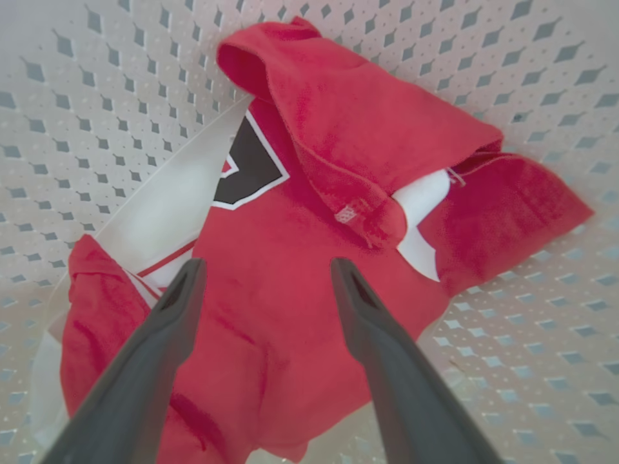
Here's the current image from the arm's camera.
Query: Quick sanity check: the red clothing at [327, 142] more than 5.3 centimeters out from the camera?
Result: yes
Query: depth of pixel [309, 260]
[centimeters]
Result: 13.5 centimeters
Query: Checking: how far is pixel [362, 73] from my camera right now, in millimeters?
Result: 146 millimeters
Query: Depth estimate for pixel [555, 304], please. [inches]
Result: 5.8 inches
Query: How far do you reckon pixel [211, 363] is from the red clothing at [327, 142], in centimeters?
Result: 10.7 centimeters
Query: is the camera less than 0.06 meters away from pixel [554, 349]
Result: no
